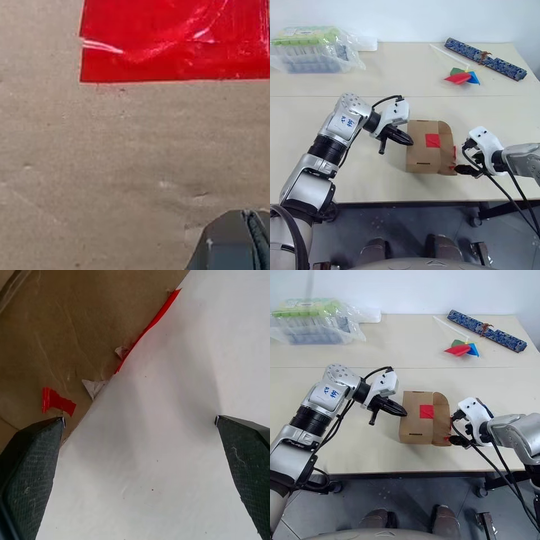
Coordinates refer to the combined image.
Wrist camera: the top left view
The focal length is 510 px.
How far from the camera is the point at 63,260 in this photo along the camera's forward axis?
103mm

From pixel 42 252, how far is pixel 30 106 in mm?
35

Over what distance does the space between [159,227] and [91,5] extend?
0.060 metres

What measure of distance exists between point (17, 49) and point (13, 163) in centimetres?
3.1

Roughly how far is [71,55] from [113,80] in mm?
13

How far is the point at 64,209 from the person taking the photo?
109 mm

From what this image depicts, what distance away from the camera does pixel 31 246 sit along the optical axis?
4.16 inches

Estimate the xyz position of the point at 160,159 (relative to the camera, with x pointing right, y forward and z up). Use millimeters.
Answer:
(6, 112, -5)

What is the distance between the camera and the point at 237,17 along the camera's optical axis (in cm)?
13.0

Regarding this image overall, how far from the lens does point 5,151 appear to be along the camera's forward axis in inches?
4.62

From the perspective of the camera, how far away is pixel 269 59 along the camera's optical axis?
0.123 m

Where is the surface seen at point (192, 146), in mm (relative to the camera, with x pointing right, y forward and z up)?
(13, 113, -3)

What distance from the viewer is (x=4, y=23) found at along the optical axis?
136mm

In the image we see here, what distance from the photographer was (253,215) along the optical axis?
9.4 cm

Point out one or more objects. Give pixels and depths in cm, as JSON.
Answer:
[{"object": "tape", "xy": [174, 19], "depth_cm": 13.1}]
